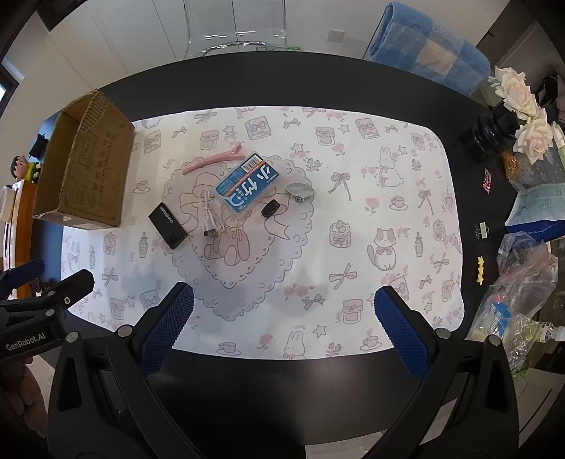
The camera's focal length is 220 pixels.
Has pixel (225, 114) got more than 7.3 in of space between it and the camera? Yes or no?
yes
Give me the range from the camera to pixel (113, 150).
about 10.0 in
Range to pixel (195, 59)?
about 13.9 in
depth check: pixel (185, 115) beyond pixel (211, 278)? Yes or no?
yes
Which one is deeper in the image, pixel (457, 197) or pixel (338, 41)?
pixel (338, 41)
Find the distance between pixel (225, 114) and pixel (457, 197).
about 17.5 in
